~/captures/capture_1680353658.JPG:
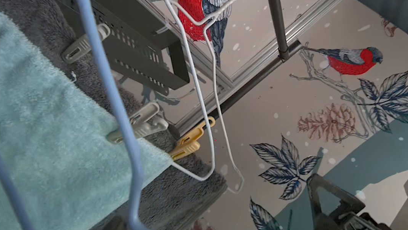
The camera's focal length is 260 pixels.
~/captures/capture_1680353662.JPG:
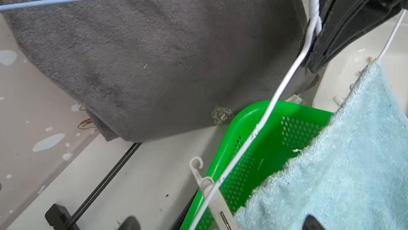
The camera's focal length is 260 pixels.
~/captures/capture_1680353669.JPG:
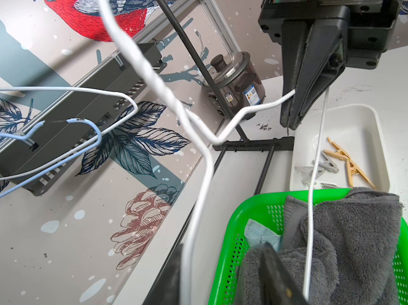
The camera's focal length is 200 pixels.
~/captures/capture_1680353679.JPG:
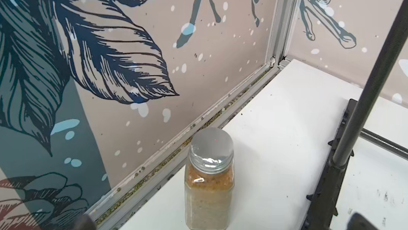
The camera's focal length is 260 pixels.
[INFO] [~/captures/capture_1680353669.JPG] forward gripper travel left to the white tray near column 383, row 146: 25.2 cm.
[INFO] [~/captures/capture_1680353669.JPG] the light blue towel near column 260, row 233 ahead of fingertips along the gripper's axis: 20.5 cm.
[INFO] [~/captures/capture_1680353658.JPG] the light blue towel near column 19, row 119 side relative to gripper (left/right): Left.
